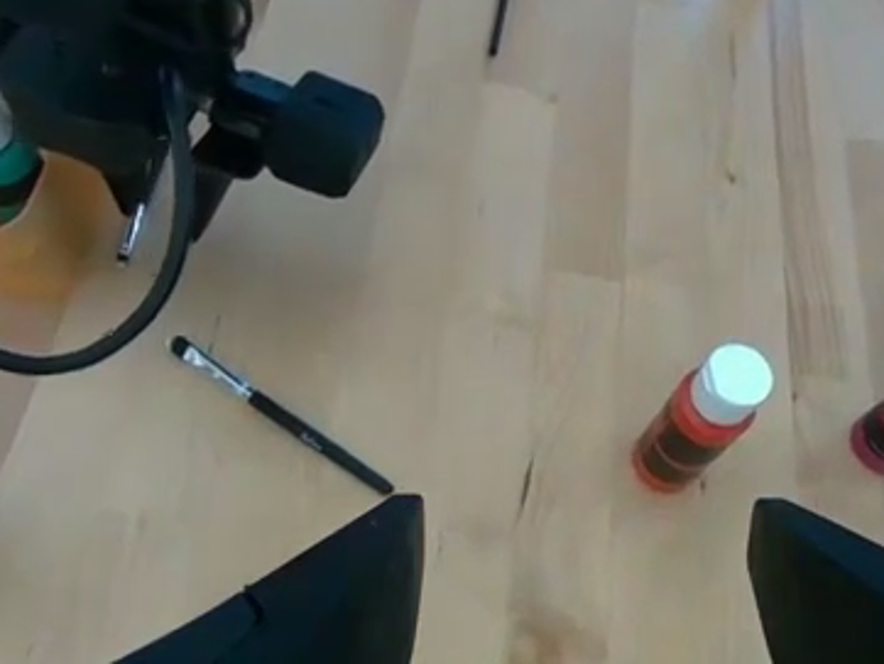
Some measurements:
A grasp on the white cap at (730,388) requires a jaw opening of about 3 centimeters.
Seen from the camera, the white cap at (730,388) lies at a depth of 31 centimeters.
